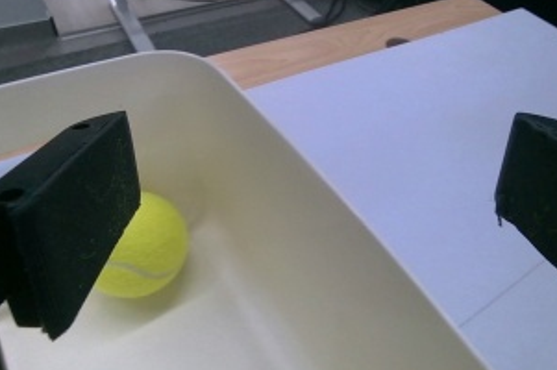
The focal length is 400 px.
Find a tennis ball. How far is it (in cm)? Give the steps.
Pixel: (147, 259)
Opposite edges: (127, 296), (173, 206)
Size in pixels = √((173 - 127)² + (296 - 206)²) = 101 px
True size ≈ 6.2 cm
Depth = focal length × true size / size in pixels = 400 × 6.2 / 101 = 24.6 cm
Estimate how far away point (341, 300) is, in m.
0.202
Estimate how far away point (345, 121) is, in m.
0.419
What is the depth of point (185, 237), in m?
0.265
